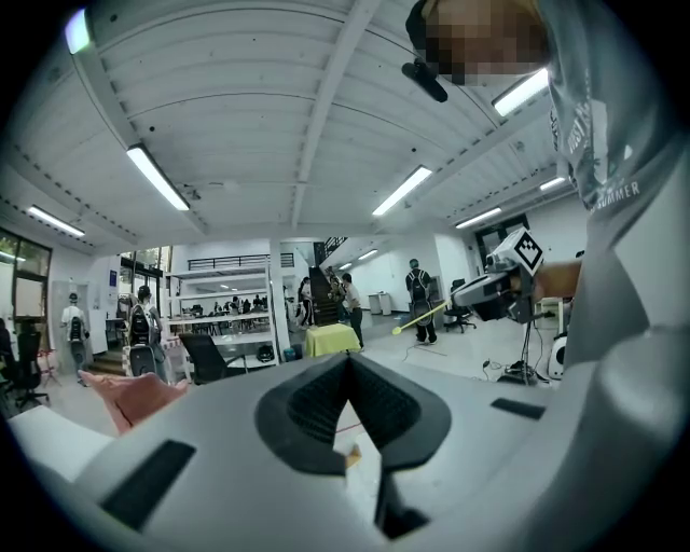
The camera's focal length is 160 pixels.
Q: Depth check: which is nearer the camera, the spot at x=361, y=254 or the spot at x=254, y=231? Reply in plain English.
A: The spot at x=254, y=231, by the look of it.
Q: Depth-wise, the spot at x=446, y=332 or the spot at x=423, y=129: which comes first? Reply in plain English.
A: The spot at x=423, y=129 is closer to the camera.
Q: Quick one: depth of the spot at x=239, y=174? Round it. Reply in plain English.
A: Approximately 165 centimeters.
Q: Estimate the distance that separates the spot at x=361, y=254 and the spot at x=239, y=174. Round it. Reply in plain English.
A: approx 376 centimeters
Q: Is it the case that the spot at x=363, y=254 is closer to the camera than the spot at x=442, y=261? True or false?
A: False
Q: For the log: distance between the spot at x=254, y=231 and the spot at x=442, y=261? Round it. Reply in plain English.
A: Estimated: 426 centimeters.
